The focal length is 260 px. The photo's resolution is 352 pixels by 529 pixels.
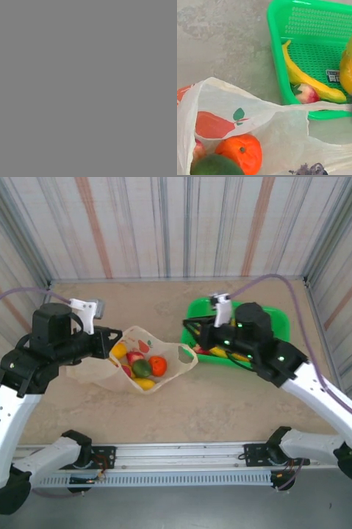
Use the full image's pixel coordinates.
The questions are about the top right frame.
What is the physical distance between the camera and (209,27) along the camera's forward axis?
1.806 ft

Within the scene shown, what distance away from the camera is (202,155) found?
37.7 cm

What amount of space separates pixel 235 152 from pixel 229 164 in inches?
1.22

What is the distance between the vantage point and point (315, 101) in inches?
19.07

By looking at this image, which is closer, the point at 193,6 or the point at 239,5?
the point at 193,6

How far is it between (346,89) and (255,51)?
0.690 ft

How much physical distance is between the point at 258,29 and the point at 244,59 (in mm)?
89

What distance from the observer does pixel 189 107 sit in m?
0.24

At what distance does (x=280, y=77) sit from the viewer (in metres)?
0.43

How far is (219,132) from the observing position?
1.127ft

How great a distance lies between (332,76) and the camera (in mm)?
577

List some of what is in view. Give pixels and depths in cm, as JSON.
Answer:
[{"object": "bright green basket", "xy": [275, 29], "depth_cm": 47.0}, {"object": "small red fruit", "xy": [306, 93], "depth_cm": 47.6}]

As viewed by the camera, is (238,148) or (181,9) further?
(181,9)

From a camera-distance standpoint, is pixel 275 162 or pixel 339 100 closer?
pixel 275 162

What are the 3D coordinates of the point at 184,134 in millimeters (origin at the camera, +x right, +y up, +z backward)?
(-65, -39, -226)

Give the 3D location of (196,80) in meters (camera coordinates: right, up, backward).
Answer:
(-0.119, 0.012, -0.489)

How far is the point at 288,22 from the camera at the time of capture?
1.839 feet

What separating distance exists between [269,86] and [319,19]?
7.52 inches
